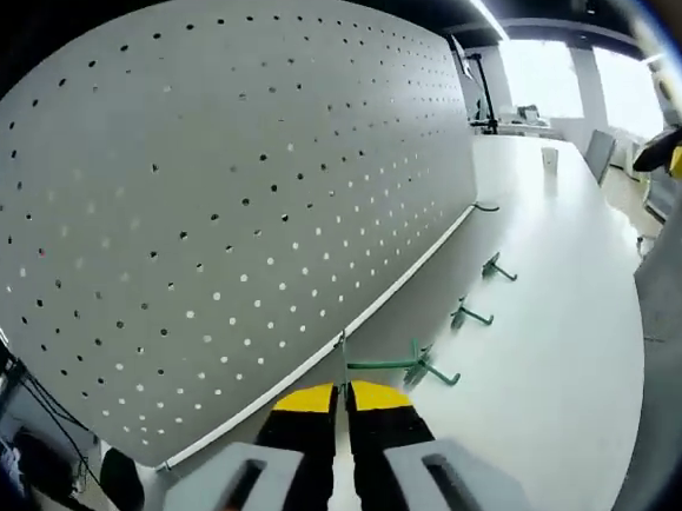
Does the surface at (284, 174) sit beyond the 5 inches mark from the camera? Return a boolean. true
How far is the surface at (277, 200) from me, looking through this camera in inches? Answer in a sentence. In camera coordinates, the surface at (277, 200) has a depth of 7.3 inches.
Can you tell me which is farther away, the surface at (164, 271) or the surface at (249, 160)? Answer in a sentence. Checking the surface at (164, 271) against the surface at (249, 160), the farther from the camera turns out to be the surface at (249, 160).
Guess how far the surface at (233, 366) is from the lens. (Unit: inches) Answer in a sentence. The picture puts the surface at (233, 366) at a depth of 7.3 inches.
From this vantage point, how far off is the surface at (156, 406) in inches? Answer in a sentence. The surface at (156, 406) appears at a camera distance of 5.4 inches.
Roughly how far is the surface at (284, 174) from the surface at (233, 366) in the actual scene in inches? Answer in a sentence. The surface at (284, 174) and the surface at (233, 366) sit about 6.5 inches from each other.
